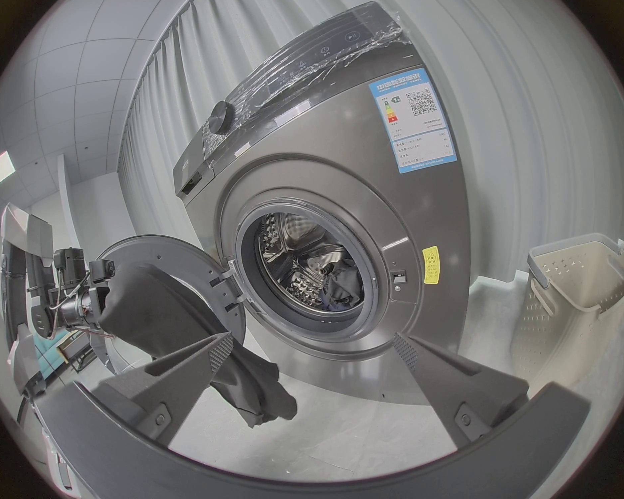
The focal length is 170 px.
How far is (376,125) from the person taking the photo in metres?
0.160

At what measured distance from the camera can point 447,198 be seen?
6.26 inches

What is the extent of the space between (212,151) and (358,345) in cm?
48.5

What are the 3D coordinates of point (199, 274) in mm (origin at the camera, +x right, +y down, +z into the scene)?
(-268, 60, 367)

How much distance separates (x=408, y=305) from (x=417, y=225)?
128 mm

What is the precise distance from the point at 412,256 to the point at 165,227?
7.821ft

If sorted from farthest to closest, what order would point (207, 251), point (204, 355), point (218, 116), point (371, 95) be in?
point (207, 251)
point (218, 116)
point (371, 95)
point (204, 355)

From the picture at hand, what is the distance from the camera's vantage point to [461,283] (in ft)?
0.608

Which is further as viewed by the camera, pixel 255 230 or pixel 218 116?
pixel 255 230

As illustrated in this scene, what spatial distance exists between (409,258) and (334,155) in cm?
16.4

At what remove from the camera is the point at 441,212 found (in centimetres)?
16.8

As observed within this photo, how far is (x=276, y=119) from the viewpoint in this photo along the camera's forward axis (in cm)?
20.2

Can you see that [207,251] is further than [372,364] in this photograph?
Yes

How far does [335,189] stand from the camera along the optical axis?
8.76 inches

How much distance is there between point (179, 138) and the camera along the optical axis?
3.237ft

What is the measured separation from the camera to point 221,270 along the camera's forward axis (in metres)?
0.411

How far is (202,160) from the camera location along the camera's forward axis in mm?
290

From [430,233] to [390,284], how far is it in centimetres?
9.6

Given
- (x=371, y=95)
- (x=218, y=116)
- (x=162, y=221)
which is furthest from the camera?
(x=162, y=221)

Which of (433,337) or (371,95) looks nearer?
(371,95)

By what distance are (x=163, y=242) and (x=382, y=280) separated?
0.457 meters

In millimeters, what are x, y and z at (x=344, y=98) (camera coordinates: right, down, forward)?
(38, -173, 158)

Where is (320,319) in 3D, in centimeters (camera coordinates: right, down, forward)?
(2.1, 18.1, 42.9)
